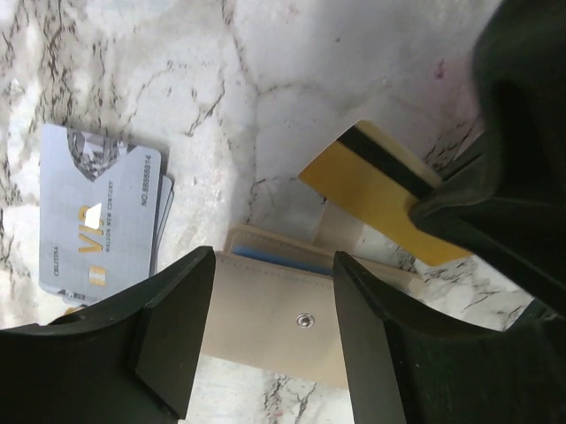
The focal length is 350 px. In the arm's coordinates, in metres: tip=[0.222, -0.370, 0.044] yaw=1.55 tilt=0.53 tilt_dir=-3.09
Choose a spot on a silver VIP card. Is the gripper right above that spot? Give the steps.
Silver VIP card: at (99, 181)
Spot straight below the gripper: (274, 239)
Error right in the picture: about -0.082 m
Error up in the picture: about 0.029 m
Picture right, in the arm's axes = (cos(yaw), sin(yaw)) = (cos(1.55), sin(1.55)) = (0.021, 1.000)
Picture up, in the arm's axes = (-sin(yaw), cos(yaw)) = (-1.000, 0.021)
Move = error right * picture right + error up * picture up = -0.082 * (0.021, 1.000) + 0.029 * (-1.000, 0.021) = (-0.031, -0.081) m
New position = tip + move = (0.222, -0.370) + (-0.031, -0.081) = (0.191, -0.451) m
Distance to move = sqrt((-0.031)^2 + (-0.081)^2) = 0.087 m
Lined up (within 0.02 m)? 0.087 >= 0.02, so no
